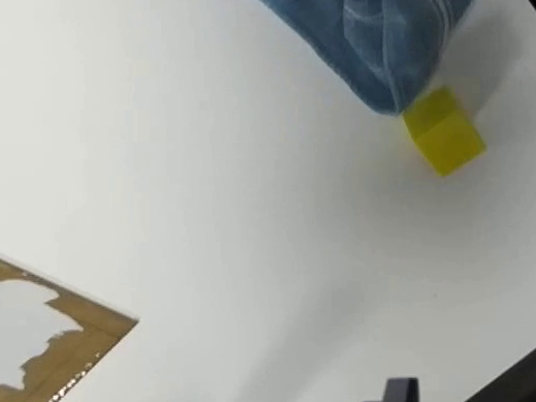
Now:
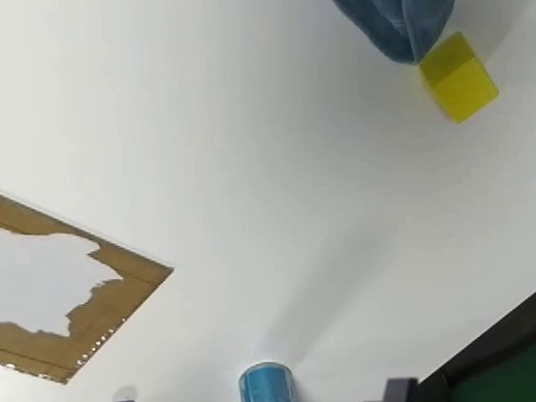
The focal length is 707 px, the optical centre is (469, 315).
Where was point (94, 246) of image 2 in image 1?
[52, 294]
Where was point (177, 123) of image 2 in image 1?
[145, 168]
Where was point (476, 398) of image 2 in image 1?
out of view
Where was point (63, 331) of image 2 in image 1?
[17, 383]
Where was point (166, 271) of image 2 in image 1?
[131, 323]
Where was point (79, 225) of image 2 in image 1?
[36, 272]
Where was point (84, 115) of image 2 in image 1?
[45, 156]
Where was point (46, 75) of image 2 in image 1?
[6, 114]
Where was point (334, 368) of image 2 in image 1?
out of view
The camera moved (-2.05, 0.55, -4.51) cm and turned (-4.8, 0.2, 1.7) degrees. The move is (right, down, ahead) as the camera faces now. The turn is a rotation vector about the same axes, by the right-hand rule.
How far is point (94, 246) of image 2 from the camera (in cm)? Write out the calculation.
Same point in image 1: (52, 294)
Lens distortion: small
Without the rotation = (52, 294) rotated by (4.8, -0.2, -1.7) degrees = (45, 247)
Disparity in x = 45 − 94 = -49 px
Pixels from centre = 45 − 469 = -424 px
Depth = (focal length × move right − pixels from centre × move ahead) ÷ disparity = (707 × (-2.05) − (-424) × (-4.51)) ÷ (-49) = (-1449.35 − 1912.24) ÷ (-49) = -3361.59 ÷ (-49) = 68.6 cm
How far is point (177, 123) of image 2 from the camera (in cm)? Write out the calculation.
Same point in image 1: (145, 168)
Lens distortion: small
Without the rotation = (145, 168) rotated by (4.8, -0.2, -1.7) degrees = (130, 115)
Disparity in x = 130 − 177 = -47 px
Pixels from centre = 130 − 469 = -339 px
Depth = (focal length × move right − pixels from centre × move ahead) ÷ disparity = (707 × (-2.05) − (-339) × (-4.51)) ÷ (-47) = (-1449.35 − 1528.89) ÷ (-47) = -2978.24 ÷ (-47) = 63.4 cm
